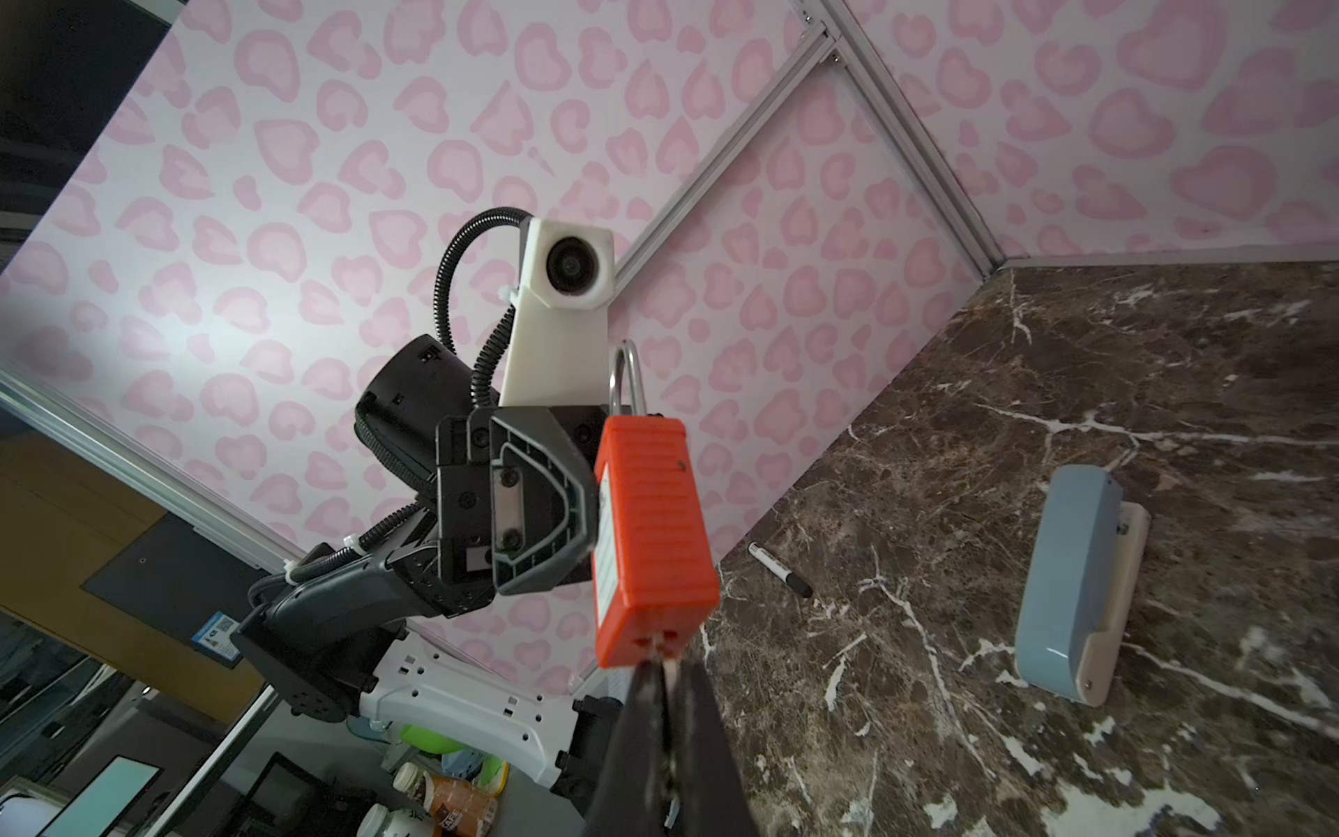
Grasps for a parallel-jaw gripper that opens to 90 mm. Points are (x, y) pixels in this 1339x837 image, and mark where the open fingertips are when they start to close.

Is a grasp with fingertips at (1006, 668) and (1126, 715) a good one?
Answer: No

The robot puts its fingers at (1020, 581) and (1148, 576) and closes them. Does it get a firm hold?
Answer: Yes

